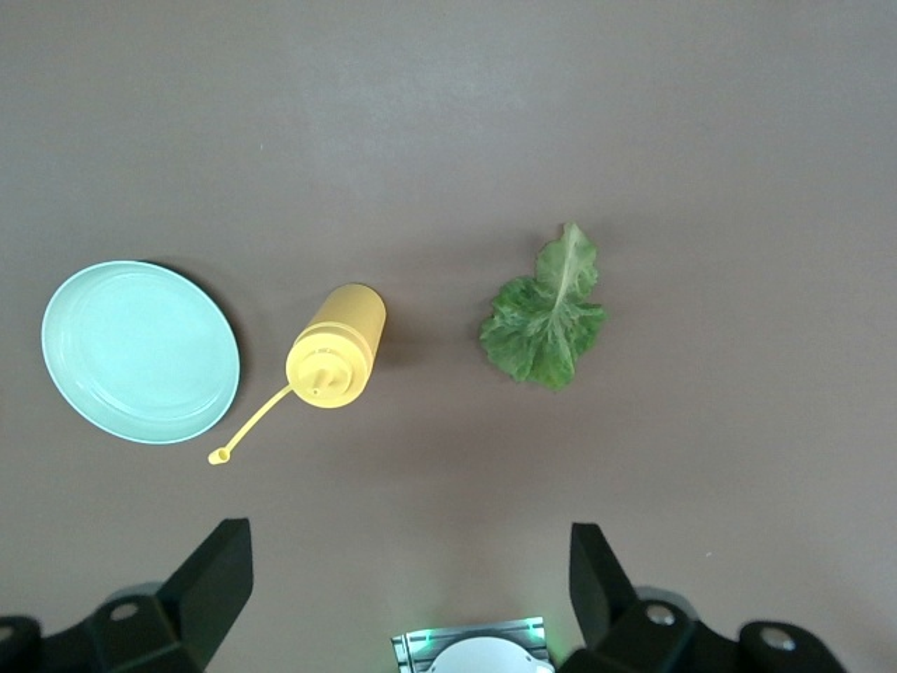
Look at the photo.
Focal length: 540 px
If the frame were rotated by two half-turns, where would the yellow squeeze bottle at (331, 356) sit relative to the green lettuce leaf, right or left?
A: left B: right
A: left
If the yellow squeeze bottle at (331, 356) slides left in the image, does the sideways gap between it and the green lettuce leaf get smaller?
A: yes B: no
B: no
